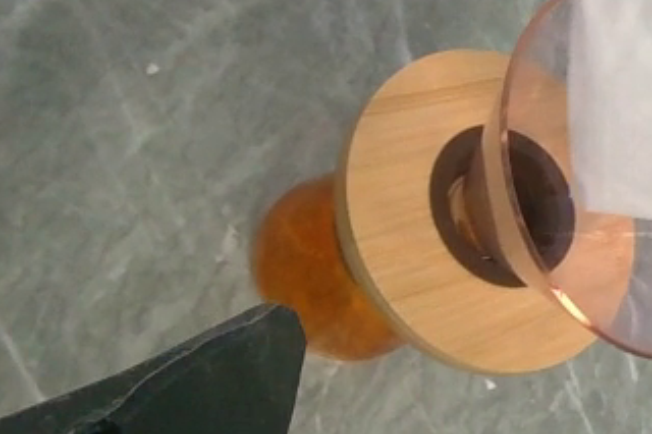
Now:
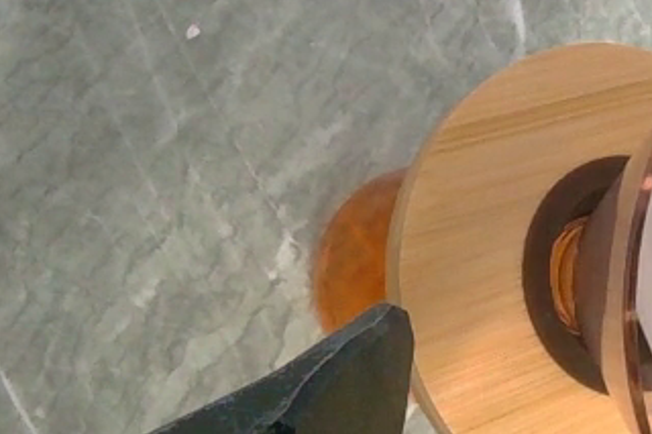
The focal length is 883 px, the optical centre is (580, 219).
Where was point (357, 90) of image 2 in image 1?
[283, 117]
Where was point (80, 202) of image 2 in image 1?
[65, 197]
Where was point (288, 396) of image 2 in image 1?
on the gripper
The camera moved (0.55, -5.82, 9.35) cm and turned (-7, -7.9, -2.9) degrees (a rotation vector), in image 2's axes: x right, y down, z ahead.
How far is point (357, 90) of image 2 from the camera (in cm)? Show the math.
Same point in image 1: (283, 117)
Lens distortion: small
Without the rotation = (283, 117) rotated by (7, 7.9, 2.9) degrees = (416, -1)
Parallax in y = -1 - 90 = -91 px
Pixels from centre = -1 - 219 = -220 px
Depth = (focal length × move down - pixels from centre × move ahead) / parallax = (883 × (-5.82) - (-220) × 9.35) / (-91) = (-5139.06 - (-2057)) / (-91) = -3082.06 / (-91) = 33.9 cm
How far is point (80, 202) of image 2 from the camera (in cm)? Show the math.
Same point in image 1: (65, 197)
Lens distortion: small
Without the rotation = (65, 197) rotated by (7, 7.9, 2.9) degrees = (216, 71)
Parallax in x = 216 - 80 = 136 px
Pixels from centre = 216 - 580 = -364 px
Depth = (focal length × move right - pixels from centre × move ahead) / parallax = (883 × 0.55 - (-364) × 9.35) / 136 = (485.65 - (-3403.4)) / 136 = 3889.05 / 136 = 28.6 cm
